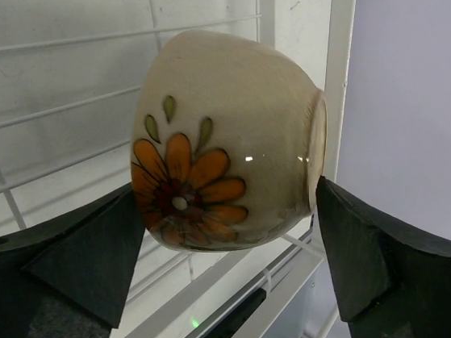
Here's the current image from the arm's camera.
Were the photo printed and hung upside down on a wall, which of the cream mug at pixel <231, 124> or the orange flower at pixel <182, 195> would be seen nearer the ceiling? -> the orange flower
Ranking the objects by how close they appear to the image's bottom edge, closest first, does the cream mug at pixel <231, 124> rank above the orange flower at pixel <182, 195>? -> no
